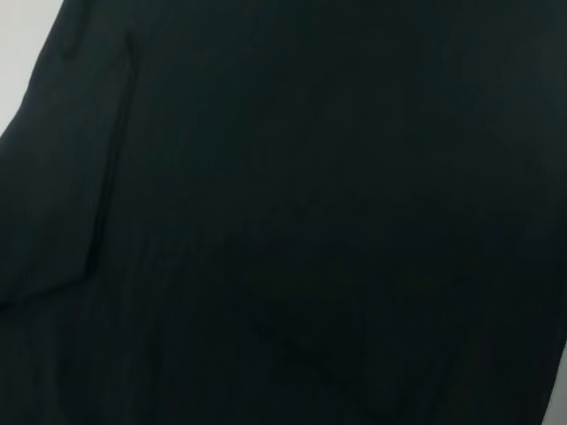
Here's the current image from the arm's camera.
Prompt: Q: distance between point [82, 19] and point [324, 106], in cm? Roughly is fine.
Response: 29 centimeters

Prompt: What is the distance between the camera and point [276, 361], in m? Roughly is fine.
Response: 0.28 meters

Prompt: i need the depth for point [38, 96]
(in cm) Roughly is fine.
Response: 53 centimeters

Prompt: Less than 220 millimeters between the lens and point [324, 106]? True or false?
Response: False

